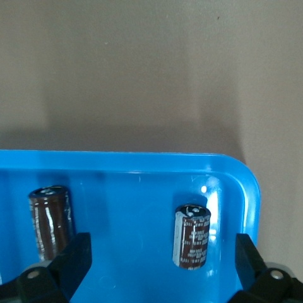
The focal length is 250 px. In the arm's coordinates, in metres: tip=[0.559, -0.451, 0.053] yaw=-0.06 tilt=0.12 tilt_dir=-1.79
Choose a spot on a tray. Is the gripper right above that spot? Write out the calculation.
Tray: at (132, 170)
Spot straight below the gripper: (168, 211)
Offset right in the picture: about -0.023 m
Offset up in the picture: about 0.047 m
Picture right, in the arm's axes = (cos(yaw), sin(yaw)) = (cos(-0.06), sin(-0.06)) = (0.998, -0.060)
Picture up, in the arm's axes = (-sin(yaw), cos(yaw)) = (0.060, 0.998)
Move = offset right * picture right + offset up * picture up = -0.023 * (0.998, -0.060) + 0.047 * (0.060, 0.998) = (-0.020, 0.048) m
Target = tip + move = (0.559, -0.451) + (-0.020, 0.048) = (0.539, -0.403) m
Length of the move = sqrt((-0.020)^2 + 0.048^2) = 0.052 m
Lined up (within 0.02 m)? 0.052 >= 0.02, so no
